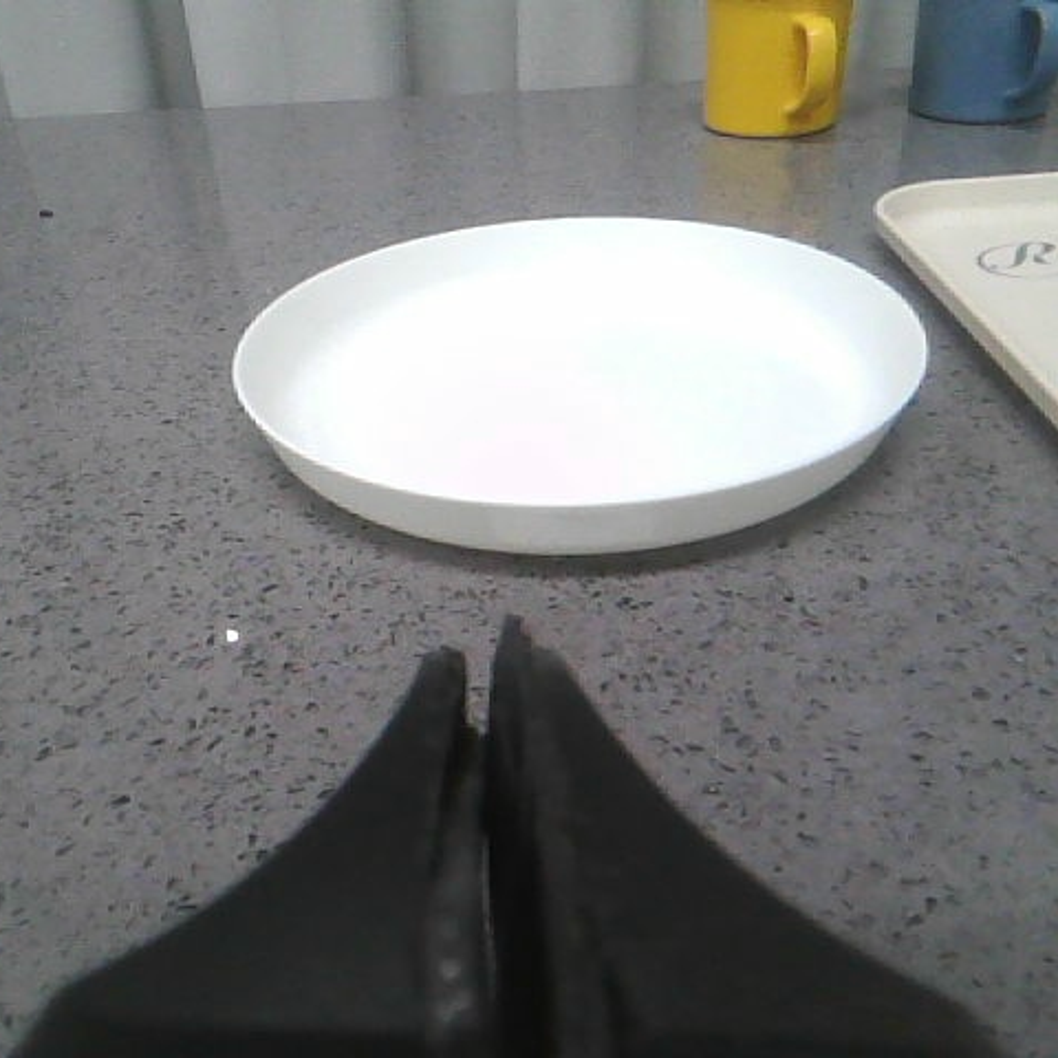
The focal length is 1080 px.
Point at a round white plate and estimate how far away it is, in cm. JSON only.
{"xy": [583, 375], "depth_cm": 31.8}
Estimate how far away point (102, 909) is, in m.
0.166
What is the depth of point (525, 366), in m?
0.326
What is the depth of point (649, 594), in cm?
22.6
